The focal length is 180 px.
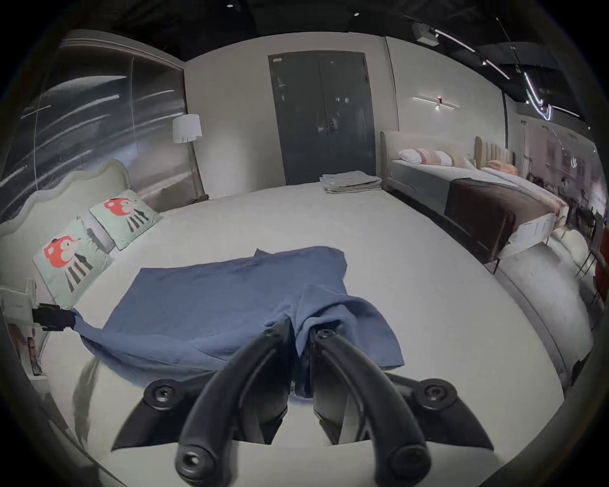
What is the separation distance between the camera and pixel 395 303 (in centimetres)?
28.0

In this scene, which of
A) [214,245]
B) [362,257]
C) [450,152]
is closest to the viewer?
[362,257]

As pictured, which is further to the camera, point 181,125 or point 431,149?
point 431,149

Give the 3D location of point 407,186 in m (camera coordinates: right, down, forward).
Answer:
(1.294, -0.723, 1.959)

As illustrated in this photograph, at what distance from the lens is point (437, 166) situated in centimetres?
179.7

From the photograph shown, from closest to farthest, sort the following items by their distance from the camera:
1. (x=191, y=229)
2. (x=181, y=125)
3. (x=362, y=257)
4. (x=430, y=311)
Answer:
(x=430, y=311)
(x=362, y=257)
(x=191, y=229)
(x=181, y=125)

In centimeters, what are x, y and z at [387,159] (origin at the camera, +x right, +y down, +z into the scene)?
(122.7, -126.4, 229.8)

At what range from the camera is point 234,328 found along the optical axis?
0.866 feet

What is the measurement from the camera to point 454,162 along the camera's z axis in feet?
6.227

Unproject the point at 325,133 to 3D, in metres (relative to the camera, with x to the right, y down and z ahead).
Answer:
(0.306, -1.623, 2.296)

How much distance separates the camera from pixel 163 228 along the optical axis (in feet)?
2.658

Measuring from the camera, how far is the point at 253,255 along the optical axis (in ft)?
1.499

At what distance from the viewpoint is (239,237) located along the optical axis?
0.569 meters

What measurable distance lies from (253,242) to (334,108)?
8.484 ft

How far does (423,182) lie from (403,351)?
1.997m

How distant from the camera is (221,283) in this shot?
0.371 metres

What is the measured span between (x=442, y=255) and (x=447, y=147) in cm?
313.2

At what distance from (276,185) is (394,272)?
2.568m

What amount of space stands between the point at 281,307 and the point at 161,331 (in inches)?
10.14

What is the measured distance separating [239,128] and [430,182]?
8.424 feet

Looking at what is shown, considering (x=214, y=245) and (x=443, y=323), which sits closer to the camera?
(x=443, y=323)

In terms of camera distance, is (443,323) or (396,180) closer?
(443,323)

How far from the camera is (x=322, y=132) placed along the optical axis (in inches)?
90.14
